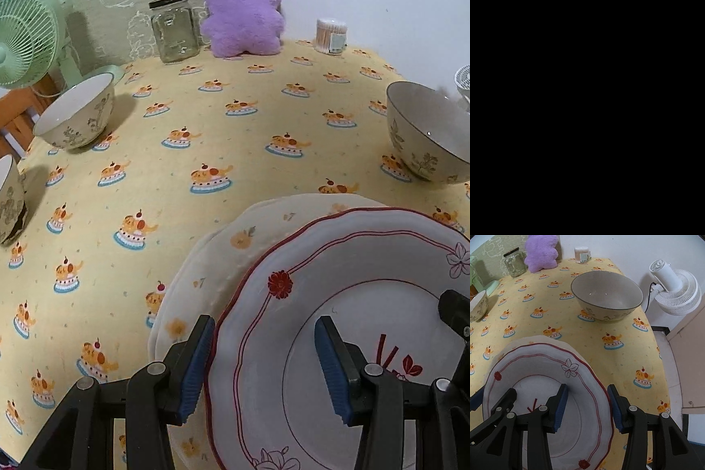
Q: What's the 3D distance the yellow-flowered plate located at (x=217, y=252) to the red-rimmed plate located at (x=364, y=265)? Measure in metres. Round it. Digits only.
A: 0.08
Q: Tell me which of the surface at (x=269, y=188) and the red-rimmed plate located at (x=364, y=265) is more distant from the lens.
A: surface at (x=269, y=188)
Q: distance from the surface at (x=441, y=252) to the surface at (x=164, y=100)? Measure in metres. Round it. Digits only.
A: 0.35
